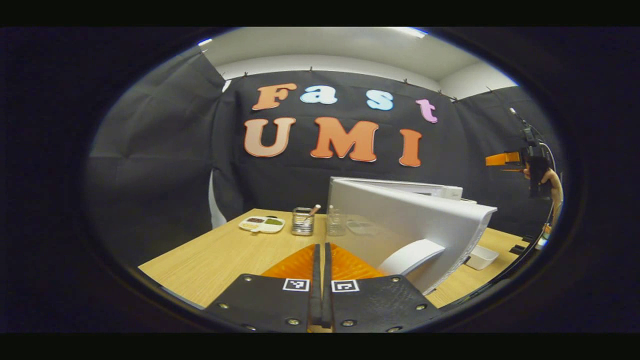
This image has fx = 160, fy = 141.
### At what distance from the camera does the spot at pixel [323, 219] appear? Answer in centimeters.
Approximately 79.2 centimeters.

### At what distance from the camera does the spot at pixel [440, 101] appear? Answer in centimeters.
Approximately 90.9 centimeters.

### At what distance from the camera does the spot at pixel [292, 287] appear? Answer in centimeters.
Approximately 6.7 centimeters.

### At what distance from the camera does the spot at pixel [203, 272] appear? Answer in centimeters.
Approximately 22.4 centimeters.

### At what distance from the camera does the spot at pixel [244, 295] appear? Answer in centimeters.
Approximately 5.4 centimeters.

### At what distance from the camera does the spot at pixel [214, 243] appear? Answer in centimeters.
Approximately 36.3 centimeters.

